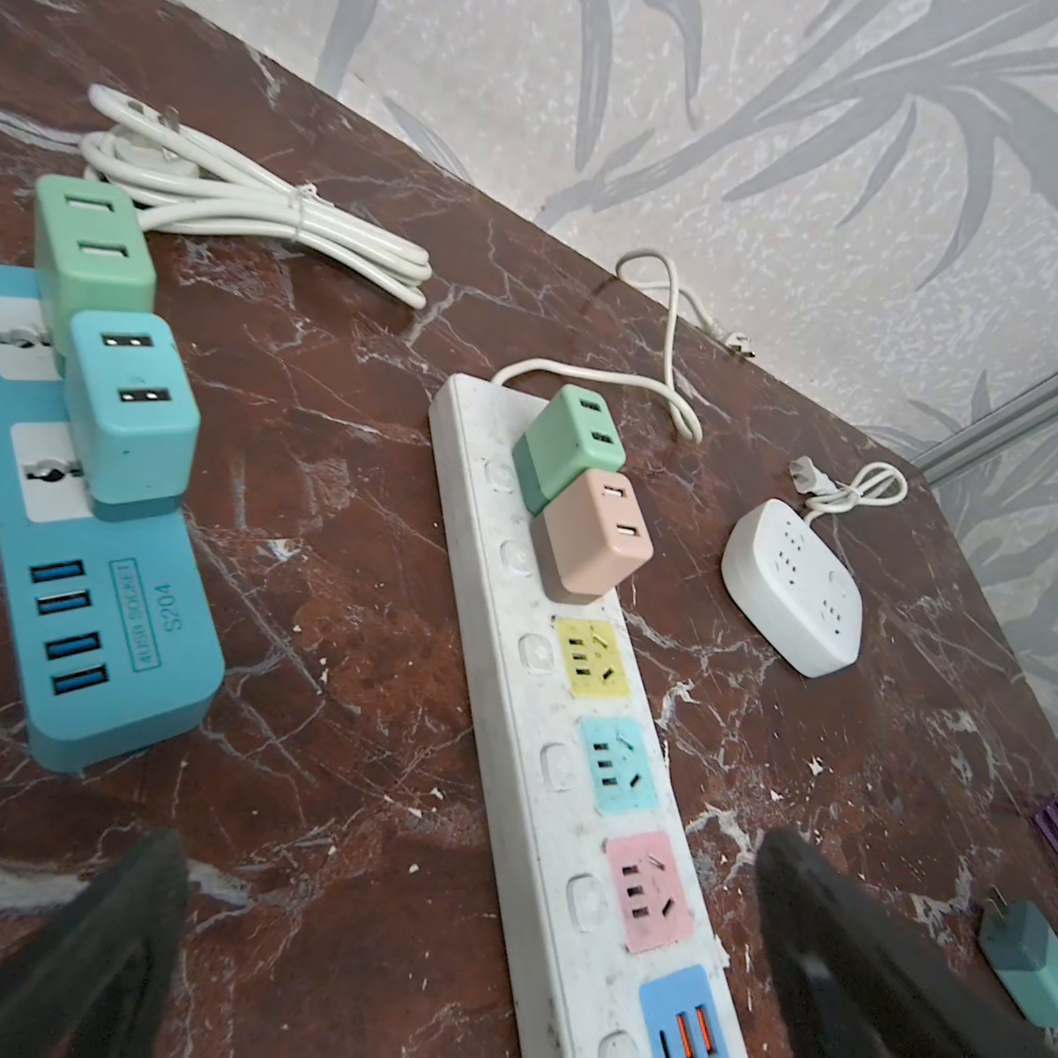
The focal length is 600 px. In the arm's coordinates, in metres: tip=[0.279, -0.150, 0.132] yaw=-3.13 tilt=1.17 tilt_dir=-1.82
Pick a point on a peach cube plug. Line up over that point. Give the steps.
Peach cube plug: at (593, 541)
Going straight down, the gripper lands at: (253, 929)
Error right in the image ≈ 0.092 m
Error up in the image ≈ 0.122 m
Image right, in the arm's axes = (cos(yaw), sin(yaw)) = (cos(-3.13), sin(-3.13)) = (-1.000, -0.012)
Image up, in the arm's axes = (-sin(yaw), cos(yaw)) = (0.012, -1.000)
Move = error right × image right + error up × image up = 0.092 × (-1.000, -0.012) + 0.122 × (0.012, -1.000) = (-0.091, -0.123) m
Target = tip + move = (0.279, -0.150) + (-0.091, -0.123) = (0.188, -0.273) m
Distance to move = √((-0.091)² + (-0.123)²) = 0.153 m
Lined up before moving (within 0.02 m)? 0.153 ≥ 0.02, so no
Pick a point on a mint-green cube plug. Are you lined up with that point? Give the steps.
Mint-green cube plug: at (563, 441)
Going straight down, the gripper lands at: (253, 929)
Error right in the image ≈ 0.083 m
Error up in the image ≈ 0.170 m
Image right, in the arm's axes = (cos(yaw), sin(yaw)) = (cos(-3.13), sin(-3.13)) = (-1.000, -0.012)
Image up, in the arm's axes = (-sin(yaw), cos(yaw)) = (0.012, -1.000)
Move = error right × image right + error up × image up = 0.083 × (-1.000, -0.012) + 0.170 × (0.012, -1.000) = (-0.081, -0.171) m
Target = tip + move = (0.279, -0.150) + (-0.081, -0.171) = (0.198, -0.321) m
Distance to move = √((-0.081)² + (-0.171)²) = 0.189 m
Lined up (within 0.02 m)? 0.189 ≥ 0.02, so no
